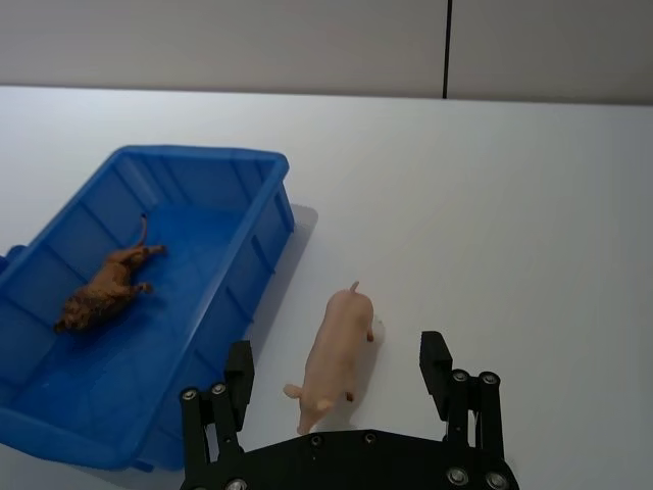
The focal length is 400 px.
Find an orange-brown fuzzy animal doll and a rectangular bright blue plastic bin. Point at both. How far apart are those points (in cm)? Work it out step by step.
Orange-brown fuzzy animal doll: at (101, 292), depth ≈ 32.0 cm
Rectangular bright blue plastic bin: at (199, 154), depth ≈ 35.1 cm
Gap across the image ≈ 13.6 cm
Depth gap = 35.1 − 32.0 = 3.1 cm
Total distance = √(gap across the image² + depth gap²) = √(13.6² + 3.1²) = 13.9 cm
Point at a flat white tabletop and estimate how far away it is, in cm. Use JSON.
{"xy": [509, 204], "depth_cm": 34.6}
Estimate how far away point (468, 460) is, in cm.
10.3
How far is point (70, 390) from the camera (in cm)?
30.6
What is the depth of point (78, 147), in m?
0.54
